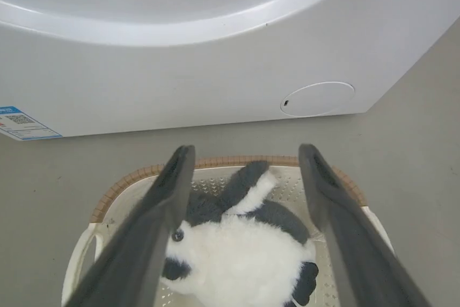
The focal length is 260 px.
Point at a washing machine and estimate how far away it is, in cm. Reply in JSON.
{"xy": [79, 42], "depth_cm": 24.7}
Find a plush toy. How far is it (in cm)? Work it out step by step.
Pixel: (239, 263)
Opposite edges: (173, 290), (304, 225)
Apparent span = sqrt((304 - 173)^2 + (290 - 225)^2) = 146 px
Real span: about 17.0 cm
Depth = focal length * real span / apparent span = 260 * 17.0 / 146 = 30.3 cm
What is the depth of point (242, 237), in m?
0.294
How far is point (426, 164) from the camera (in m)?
0.469
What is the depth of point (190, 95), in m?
0.356
